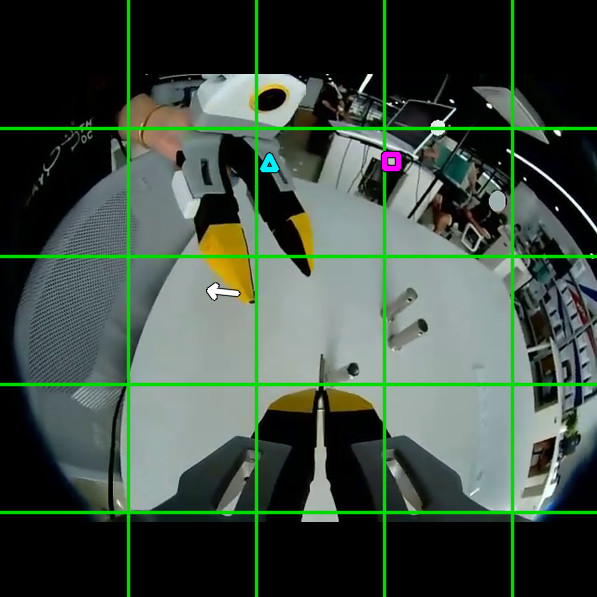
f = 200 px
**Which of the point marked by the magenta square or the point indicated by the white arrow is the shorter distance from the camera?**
the point indicated by the white arrow

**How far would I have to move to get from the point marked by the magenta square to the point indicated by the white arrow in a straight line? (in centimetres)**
about 196.2 cm

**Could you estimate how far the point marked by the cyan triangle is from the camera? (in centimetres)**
about 12.3 cm

